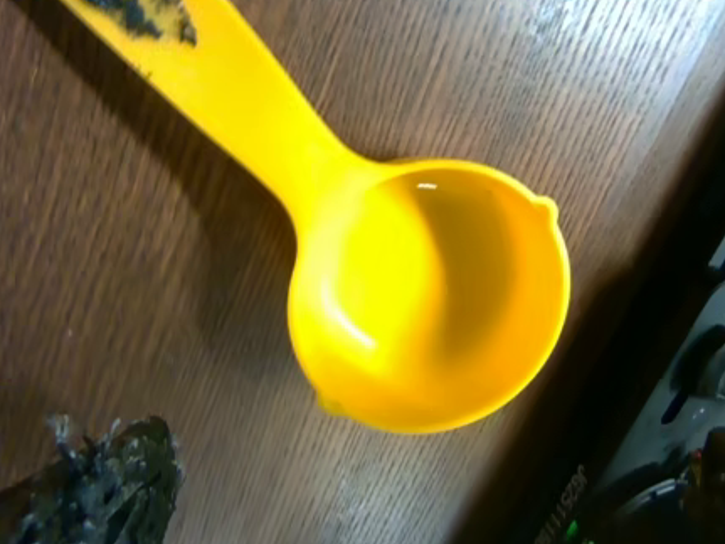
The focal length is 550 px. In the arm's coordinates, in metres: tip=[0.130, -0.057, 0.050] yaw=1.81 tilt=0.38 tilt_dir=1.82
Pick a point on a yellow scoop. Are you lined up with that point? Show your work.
Yellow scoop: at (429, 290)
Spot straight below the gripper: (361, 298)
Offset right in the picture ≈ 0.019 m
Offset up in the picture ≈ -0.002 m
Picture right, in the arm's axes = (cos(yaw), sin(yaw)) = (cos(1.81), sin(1.81)) = (-0.237, 0.972)
Picture up, in the arm's axes = (-sin(yaw), cos(yaw)) = (-0.972, -0.237)
Move = offset right × picture right + offset up × picture up = 0.019 × (-0.237, 0.972) + (-0.002) × (-0.972, -0.237) = (-0.003, 0.019) m
New position = tip + move = (0.130, -0.057) + (-0.003, 0.019) = (0.127, -0.038) m
Length of the move = √((-0.003)² + 0.019²) = 0.019 m
Lined up (within 0.02 m)? 0.019 < 0.02, so yes
